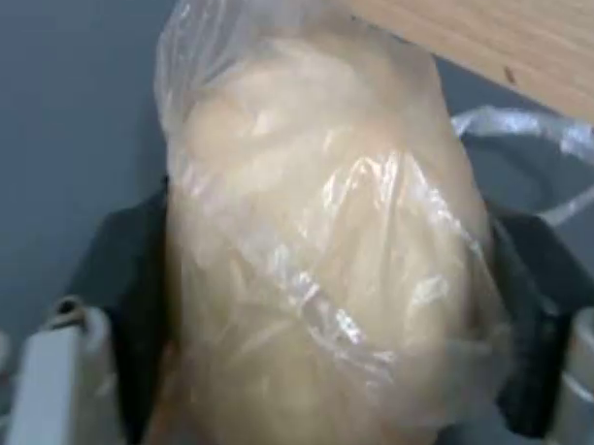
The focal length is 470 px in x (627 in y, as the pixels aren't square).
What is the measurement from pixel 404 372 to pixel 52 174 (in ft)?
0.35

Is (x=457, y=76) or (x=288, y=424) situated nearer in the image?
(x=288, y=424)

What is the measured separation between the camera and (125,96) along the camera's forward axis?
153 millimetres

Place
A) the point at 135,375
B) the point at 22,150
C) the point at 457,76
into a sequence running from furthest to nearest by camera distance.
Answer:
the point at 457,76
the point at 22,150
the point at 135,375

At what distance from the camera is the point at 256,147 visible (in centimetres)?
9.2

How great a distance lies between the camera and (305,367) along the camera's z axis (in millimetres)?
89

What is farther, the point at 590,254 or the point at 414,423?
the point at 590,254

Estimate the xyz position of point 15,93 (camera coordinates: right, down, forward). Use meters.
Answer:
(-0.091, -0.031, 0.147)

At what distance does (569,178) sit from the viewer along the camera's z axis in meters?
0.16

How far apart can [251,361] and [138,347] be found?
0.02m

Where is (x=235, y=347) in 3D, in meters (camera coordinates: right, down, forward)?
(-0.012, 0.018, 0.091)

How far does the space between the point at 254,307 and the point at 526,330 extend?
0.05 m

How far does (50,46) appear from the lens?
159 millimetres

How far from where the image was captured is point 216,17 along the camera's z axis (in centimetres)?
11.4

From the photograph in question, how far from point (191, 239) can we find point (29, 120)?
0.276 ft

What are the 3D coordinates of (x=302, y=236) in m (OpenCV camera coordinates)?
(0.001, 0.002, 0.088)

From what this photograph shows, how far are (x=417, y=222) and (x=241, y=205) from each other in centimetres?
3.4

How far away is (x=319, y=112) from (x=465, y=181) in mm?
33

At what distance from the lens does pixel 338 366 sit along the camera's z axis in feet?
0.29

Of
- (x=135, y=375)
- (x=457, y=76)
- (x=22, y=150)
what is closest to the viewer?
(x=135, y=375)

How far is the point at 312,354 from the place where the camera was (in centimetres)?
8.8

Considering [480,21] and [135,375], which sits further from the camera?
[480,21]

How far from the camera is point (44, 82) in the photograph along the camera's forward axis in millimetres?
151
